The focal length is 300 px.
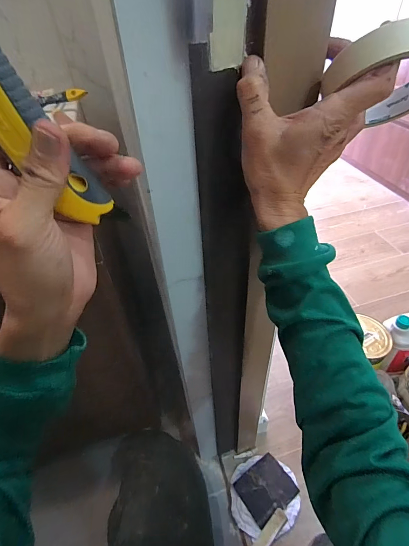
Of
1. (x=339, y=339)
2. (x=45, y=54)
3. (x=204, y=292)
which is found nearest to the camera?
(x=339, y=339)

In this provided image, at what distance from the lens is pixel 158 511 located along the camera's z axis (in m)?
0.632

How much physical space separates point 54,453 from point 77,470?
0.285 feet

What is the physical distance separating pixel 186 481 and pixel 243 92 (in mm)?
762

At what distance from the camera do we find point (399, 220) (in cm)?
165.2

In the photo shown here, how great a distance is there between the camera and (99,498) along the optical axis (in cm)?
87.1

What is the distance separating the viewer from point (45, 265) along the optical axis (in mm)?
173

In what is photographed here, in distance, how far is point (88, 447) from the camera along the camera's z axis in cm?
91.0

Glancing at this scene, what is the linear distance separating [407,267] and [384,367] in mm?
667

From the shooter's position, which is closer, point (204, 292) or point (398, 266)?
point (204, 292)

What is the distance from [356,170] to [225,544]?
6.980 ft

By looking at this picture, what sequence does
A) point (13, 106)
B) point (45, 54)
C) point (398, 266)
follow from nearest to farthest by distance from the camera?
point (13, 106), point (45, 54), point (398, 266)

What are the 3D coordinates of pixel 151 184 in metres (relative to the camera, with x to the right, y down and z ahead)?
(-0.054, -0.090, 0.307)

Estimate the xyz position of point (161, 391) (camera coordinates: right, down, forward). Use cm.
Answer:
(-14.5, 39.7, 101.7)

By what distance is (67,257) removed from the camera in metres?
0.186

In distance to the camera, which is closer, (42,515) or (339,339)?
(339,339)

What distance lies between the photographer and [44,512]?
2.594 feet

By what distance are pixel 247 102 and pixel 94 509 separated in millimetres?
1066

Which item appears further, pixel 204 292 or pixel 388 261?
pixel 388 261

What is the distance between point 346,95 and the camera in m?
0.218

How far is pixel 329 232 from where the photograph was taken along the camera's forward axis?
1630 mm

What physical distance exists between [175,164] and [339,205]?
5.806 ft

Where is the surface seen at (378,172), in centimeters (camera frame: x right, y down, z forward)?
(112.8, -64.9, 196.9)
